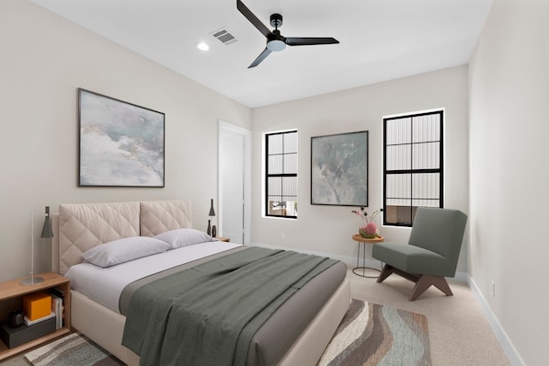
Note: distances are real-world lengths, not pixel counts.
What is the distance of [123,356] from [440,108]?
4.52 m

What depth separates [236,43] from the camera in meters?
3.07

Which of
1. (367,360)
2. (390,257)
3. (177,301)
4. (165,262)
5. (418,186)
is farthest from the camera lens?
(418,186)

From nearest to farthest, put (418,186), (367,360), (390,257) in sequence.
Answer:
1. (367,360)
2. (390,257)
3. (418,186)

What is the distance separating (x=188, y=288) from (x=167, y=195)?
2200 millimetres

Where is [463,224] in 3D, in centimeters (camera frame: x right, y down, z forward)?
(217, 48, 297)

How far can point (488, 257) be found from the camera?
2514 millimetres

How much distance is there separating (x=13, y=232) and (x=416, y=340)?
357cm

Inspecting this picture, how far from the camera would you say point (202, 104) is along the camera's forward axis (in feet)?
14.0

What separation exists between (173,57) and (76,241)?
2.42 m

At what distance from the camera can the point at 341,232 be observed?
4404 mm

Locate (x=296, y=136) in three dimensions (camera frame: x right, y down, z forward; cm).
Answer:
(43, -89, 504)

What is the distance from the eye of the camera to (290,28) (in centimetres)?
276

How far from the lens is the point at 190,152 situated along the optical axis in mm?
4057

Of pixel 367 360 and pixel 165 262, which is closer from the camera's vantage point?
pixel 367 360

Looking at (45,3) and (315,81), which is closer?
(45,3)

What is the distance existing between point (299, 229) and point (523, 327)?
3365 mm

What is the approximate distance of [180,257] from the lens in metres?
2.55

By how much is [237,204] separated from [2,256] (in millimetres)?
3592

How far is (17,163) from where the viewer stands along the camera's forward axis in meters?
2.33

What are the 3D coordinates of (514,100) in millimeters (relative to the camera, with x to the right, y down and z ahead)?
(1744, -596, 1898)

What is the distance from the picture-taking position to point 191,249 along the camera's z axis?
2903 mm
